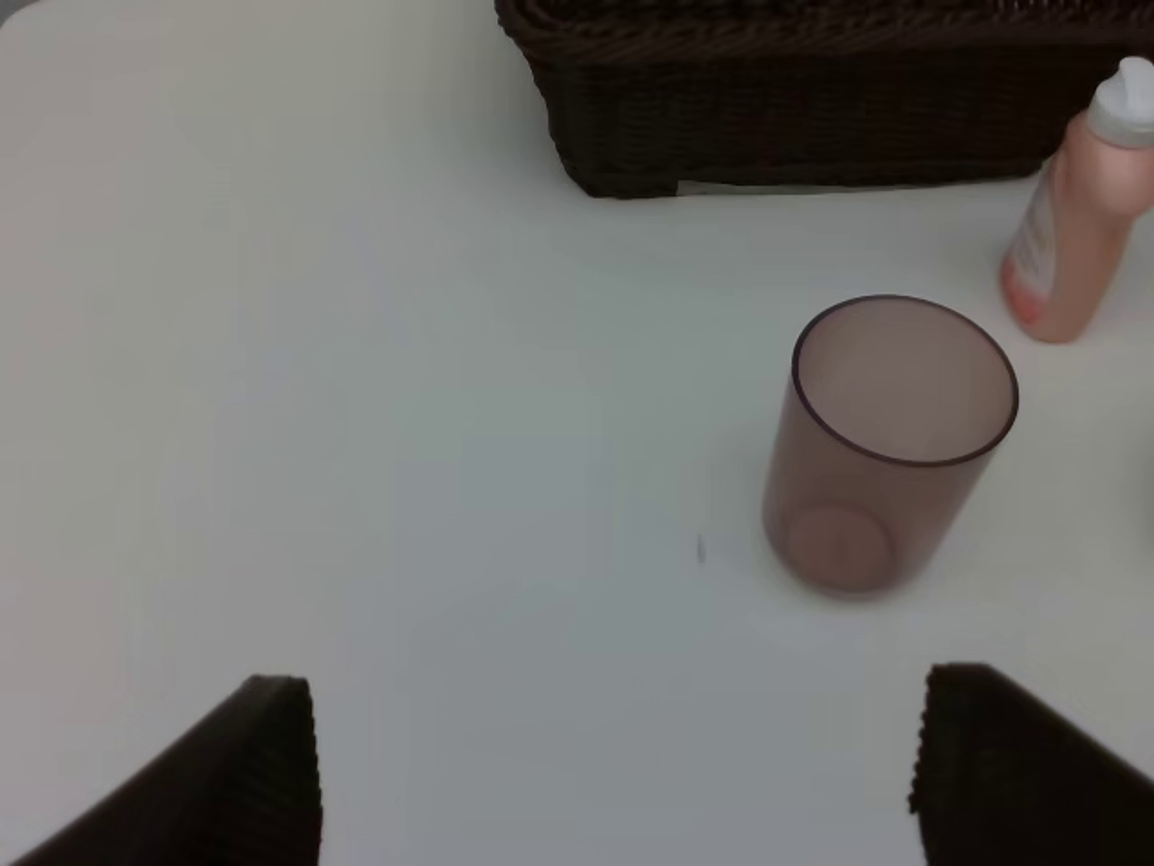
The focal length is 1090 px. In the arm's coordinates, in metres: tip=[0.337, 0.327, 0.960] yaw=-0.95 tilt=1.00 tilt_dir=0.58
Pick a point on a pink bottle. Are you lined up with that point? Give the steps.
Pink bottle: pixel (1077, 217)
Going straight down, the gripper lands: below the picture
Offset right in the picture ≈ 0.201 m
Offset up in the picture ≈ 0.268 m
Picture right, in the arm's axes = (cos(yaw), sin(yaw)) = (cos(-0.95), sin(-0.95)) = (0.582, -0.813)
Picture up, in the arm's axes = (-sin(yaw), cos(yaw)) = (0.813, 0.582)
Move = offset right × picture right + offset up × picture up = 0.201 × (0.582, -0.813) + 0.268 × (0.813, 0.582) = (0.335, -0.007) m
New position = tip + move = (0.337, 0.327) + (0.335, -0.007) = (0.672, 0.320) m
Distance to move = √(0.335² + (-0.007)²) = 0.335 m
Lined up (within 0.02 m)? 0.335 ≥ 0.02, so no
